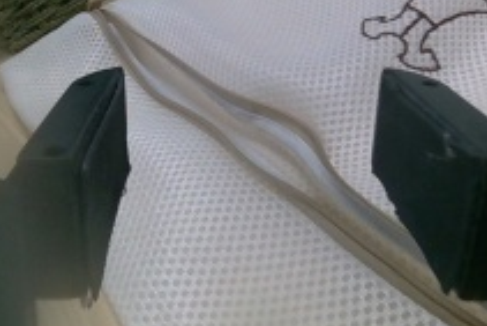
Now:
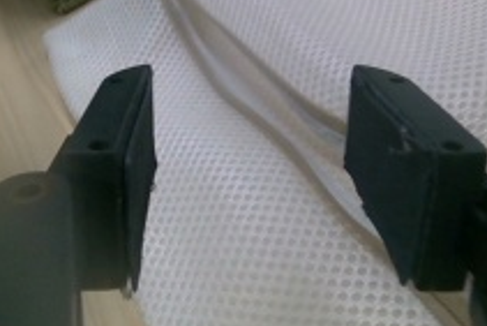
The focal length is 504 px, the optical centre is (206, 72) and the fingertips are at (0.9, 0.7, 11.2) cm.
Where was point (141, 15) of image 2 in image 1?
[85, 42]
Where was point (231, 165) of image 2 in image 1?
[178, 162]
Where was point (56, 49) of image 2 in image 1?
[10, 78]
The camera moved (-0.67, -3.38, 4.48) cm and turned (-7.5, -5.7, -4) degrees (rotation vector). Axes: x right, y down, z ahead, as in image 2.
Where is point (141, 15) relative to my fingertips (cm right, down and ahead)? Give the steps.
Match in image 1: (85, 42)
Lens distortion: small
Without the rotation = (85, 42) rotated by (7.5, 5.7, 4) degrees = (140, -31)
Disparity in y = -31 - 15 = -46 px
Pixels from centre = -31 - 72 = -103 px
Depth = (focal length * move down - pixels from centre * move ahead) / disparity = (504 * (-3.38) - (-103) * 4.48) / (-46) = (-1703.52 - (-461.44)) / (-46) = -1242.08 / (-46) = 27.0 cm
Right of the camera = (x - centre x) * depth / focal length = (141 - 206) * 27.0 / 504 = -3.5 cm
Down from the camera = (y - centre y) * depth / focal length = (15 - 72) * 27.0 / 504 = -3.1 cm
From the fingertips = (right, down, depth) - fingertips = (-3.5, -3.1, 27.0) - (0.9, 0.7, 11.2) = (-4.4, -3.8, 15.8) cm
Between the fingers? no
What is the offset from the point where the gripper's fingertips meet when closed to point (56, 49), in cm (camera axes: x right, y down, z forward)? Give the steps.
Match in image 1: (10, 78)
Lens distortion: small
Without the rotation = (10, 78) rotated by (7.5, 5.7, 4) degrees = (67, 1)
Disparity in y = 1 - 49 = -48 px
Pixels from centre = 1 - 72 = -71 px
Depth = (focal length * move down - pixels from centre * move ahead) / disparity = (504 * (-3.38) - (-71) * 4.48) / (-48) = (-1703.52 - (-318.08)) / (-48) = -1385.44 / (-48) = 28.9 cm
Right of the camera = (x - centre x) * depth / focal length = (56 - 206) * 28.9 / 504 = -8.6 cm
Down from the camera = (y - centre y) * depth / focal length = (49 - 72) * 28.9 / 504 = -1.3 cm
From the fingertips = (right, down, depth) - fingertips = (-8.6, -1.3, 28.9) - (0.9, 0.7, 11.2) = (-9.5, -2.0, 17.7) cm
Between the fingers? no
